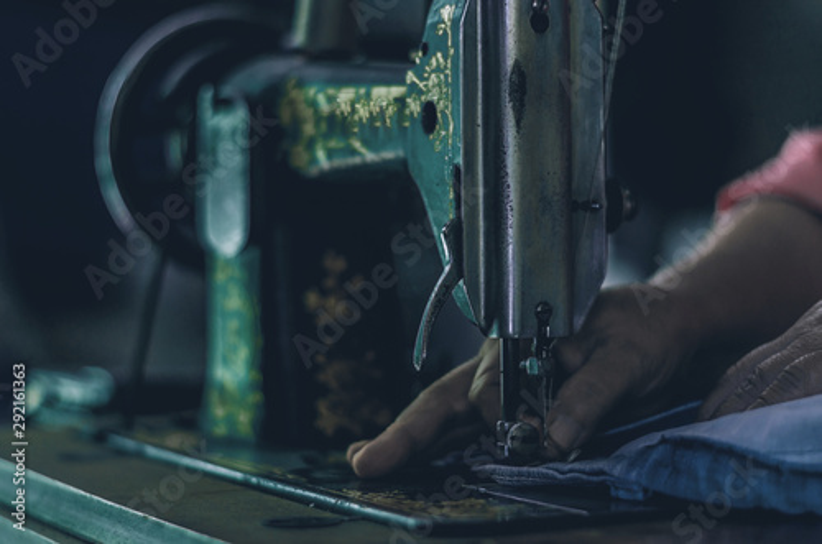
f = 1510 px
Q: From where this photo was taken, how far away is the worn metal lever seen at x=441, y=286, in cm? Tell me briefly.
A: About 50.9 centimetres from the camera.
